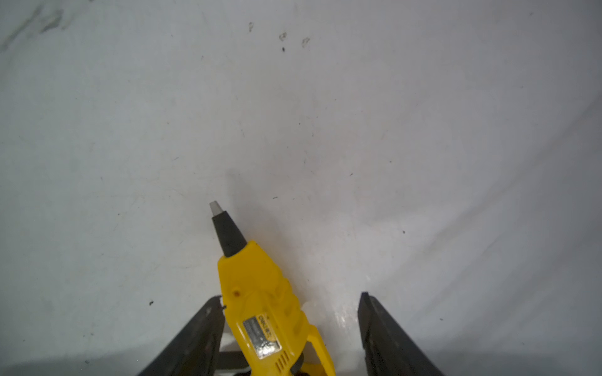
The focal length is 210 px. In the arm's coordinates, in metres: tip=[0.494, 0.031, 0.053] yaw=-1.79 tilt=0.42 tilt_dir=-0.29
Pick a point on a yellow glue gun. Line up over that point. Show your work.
Yellow glue gun: pixel (260, 293)
Where the gripper would land: (293, 287)
Gap right in the image ≈ -0.016 m
Gap up in the image ≈ 0.004 m
Image right, in the arm's axes = (cos(yaw), sin(yaw)) = (cos(-1.79), sin(-1.79)) = (-0.217, -0.976)
Image up, in the arm's axes = (-sin(yaw), cos(yaw)) = (0.976, -0.217)
Move = gap right × image right + gap up × image up = -0.016 × (-0.217, -0.976) + 0.004 × (0.976, -0.217) = (0.007, 0.015) m
Target = tip + move = (0.494, 0.031) + (0.007, 0.015) = (0.501, 0.046) m
Distance to move = √(0.007² + 0.015²) = 0.017 m
Lined up already (within 0.02 m)? 0.017 < 0.02, so yes
